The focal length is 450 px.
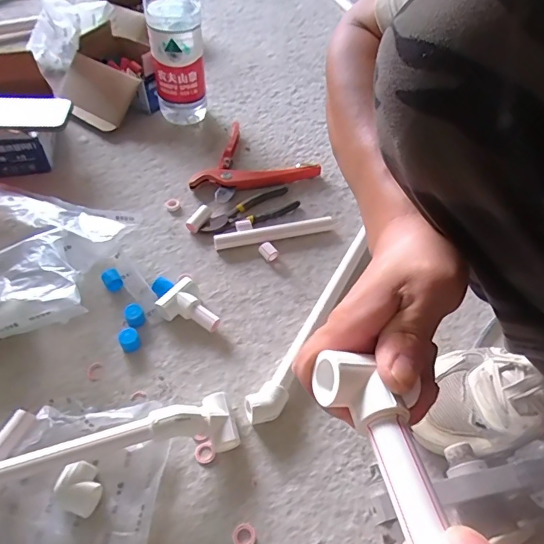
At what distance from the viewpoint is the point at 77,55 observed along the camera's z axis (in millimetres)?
852

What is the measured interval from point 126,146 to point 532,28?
72.3cm

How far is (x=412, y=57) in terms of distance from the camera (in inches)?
7.97

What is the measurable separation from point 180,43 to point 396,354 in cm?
65.7

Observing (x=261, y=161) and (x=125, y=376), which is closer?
(x=125, y=376)

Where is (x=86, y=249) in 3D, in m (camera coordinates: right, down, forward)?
(-0.245, -0.031, 0.592)

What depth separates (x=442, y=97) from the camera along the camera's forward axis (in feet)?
0.646

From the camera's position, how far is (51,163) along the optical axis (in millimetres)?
730

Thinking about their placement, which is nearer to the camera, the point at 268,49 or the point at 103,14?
the point at 103,14

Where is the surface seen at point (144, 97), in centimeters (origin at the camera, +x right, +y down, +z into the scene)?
(-23.7, -32.5, 82.3)

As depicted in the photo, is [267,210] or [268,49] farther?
[268,49]

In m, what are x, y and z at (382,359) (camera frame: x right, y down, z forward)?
(0.058, 0.046, 0.238)

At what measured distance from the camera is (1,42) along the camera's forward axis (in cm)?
102.4

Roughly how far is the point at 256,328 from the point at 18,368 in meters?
0.286

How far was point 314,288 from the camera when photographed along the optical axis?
611 mm

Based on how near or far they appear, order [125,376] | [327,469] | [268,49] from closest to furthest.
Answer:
[327,469] < [125,376] < [268,49]

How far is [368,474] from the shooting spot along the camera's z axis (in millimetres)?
468

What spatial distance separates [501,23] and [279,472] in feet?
1.421

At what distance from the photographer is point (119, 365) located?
0.534 m

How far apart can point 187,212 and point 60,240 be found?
19.8cm

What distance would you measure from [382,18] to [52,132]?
22.48 inches

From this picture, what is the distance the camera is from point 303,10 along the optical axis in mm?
1153

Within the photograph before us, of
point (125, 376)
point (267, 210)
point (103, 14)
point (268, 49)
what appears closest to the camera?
point (125, 376)
